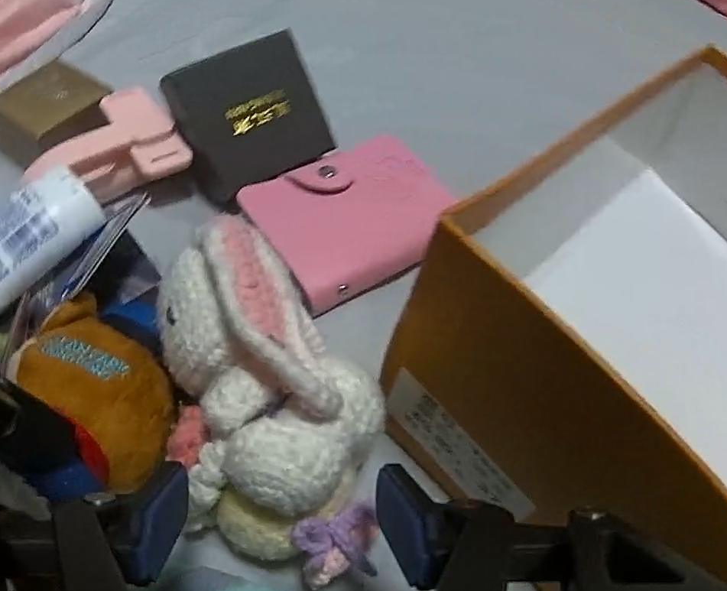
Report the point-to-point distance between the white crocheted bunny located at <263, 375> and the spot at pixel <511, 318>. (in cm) 7.4 cm.
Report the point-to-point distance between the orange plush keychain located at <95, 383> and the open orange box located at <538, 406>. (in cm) 13.6 cm.
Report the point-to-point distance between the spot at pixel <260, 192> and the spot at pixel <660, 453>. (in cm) 21.7 cm.
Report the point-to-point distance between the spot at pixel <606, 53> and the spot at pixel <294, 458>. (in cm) 54.2 cm.
